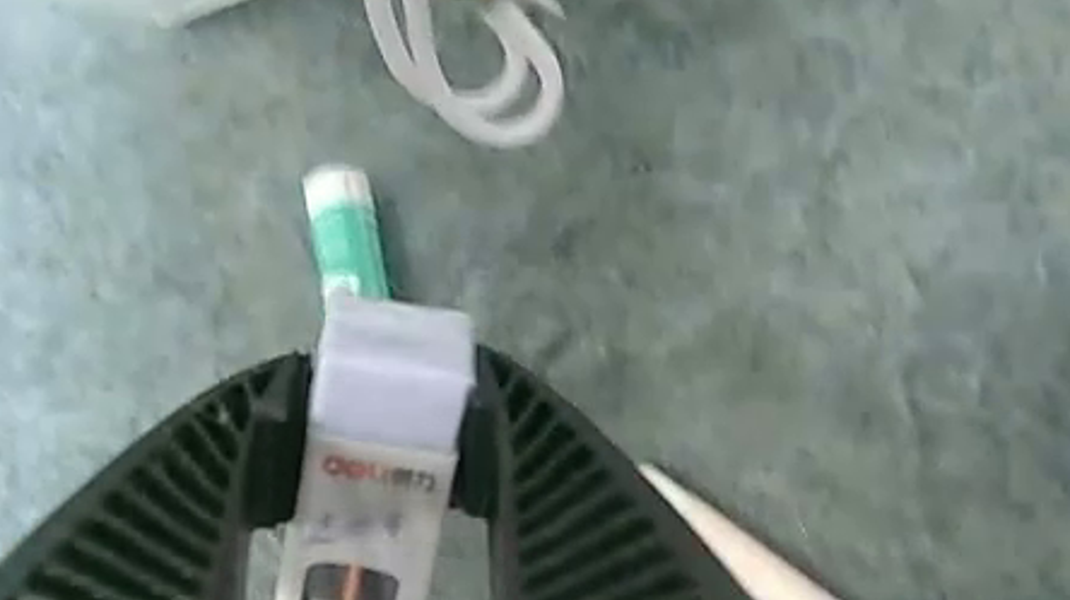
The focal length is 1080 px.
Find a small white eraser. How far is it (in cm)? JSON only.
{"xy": [362, 526], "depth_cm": 12.7}
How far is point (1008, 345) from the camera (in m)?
0.269
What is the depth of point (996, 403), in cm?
26.5
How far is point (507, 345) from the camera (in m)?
0.307
